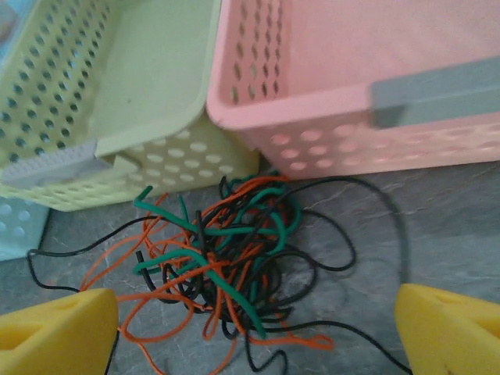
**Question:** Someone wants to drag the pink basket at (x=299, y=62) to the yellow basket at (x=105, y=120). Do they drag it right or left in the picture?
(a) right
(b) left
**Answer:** b

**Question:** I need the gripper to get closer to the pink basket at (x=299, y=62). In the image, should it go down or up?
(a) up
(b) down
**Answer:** a

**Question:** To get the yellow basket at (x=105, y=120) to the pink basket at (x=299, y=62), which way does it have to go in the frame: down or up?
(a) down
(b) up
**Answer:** b

